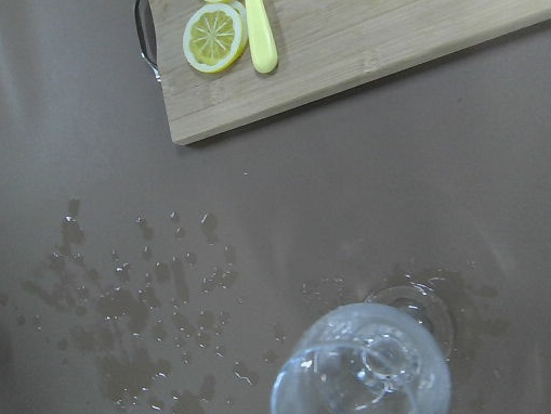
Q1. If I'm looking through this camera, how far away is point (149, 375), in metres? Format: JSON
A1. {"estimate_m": 0.470}

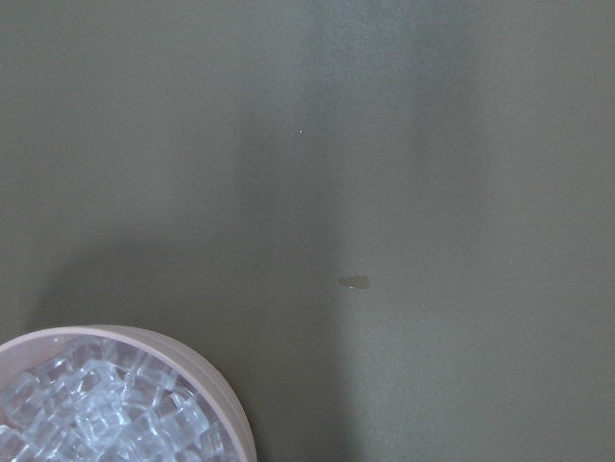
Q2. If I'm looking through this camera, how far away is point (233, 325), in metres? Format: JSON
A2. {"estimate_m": 0.338}

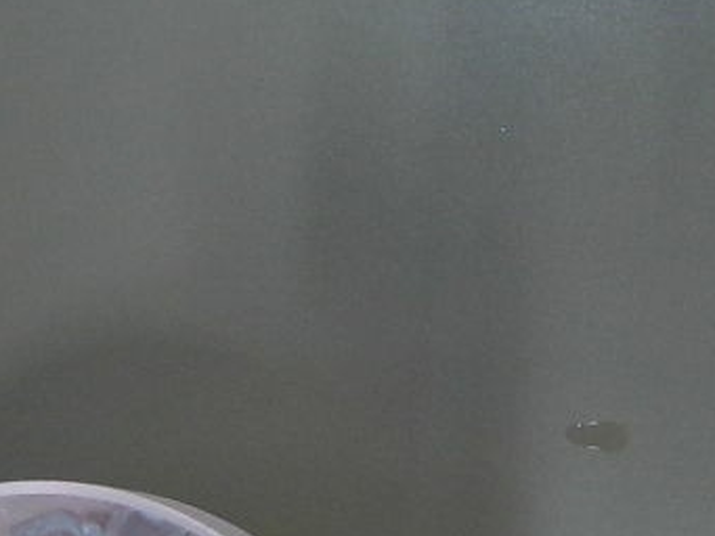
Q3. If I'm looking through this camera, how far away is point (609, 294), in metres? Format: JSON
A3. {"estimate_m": 0.345}

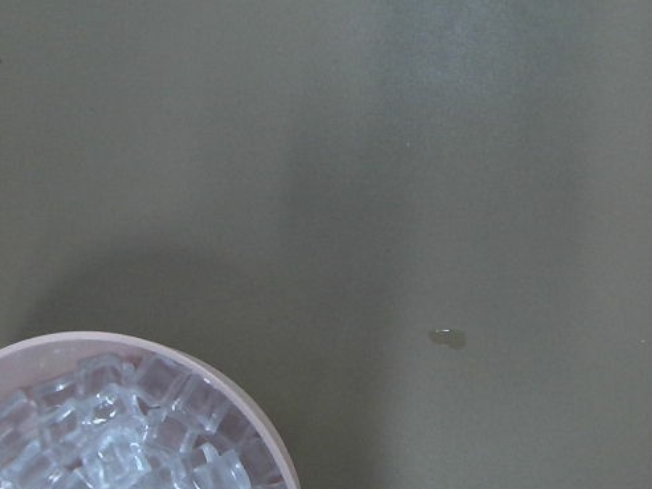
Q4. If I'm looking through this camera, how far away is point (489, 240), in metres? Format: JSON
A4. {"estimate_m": 0.355}

